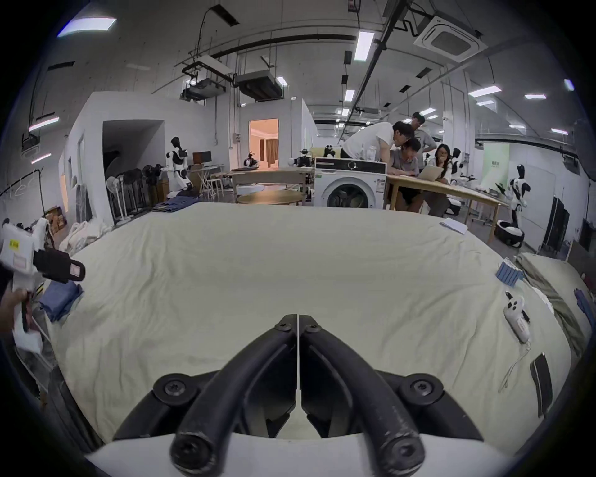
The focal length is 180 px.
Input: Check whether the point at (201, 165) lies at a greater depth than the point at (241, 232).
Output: yep
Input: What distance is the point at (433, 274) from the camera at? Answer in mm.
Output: 373
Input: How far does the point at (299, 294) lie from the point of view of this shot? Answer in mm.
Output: 339
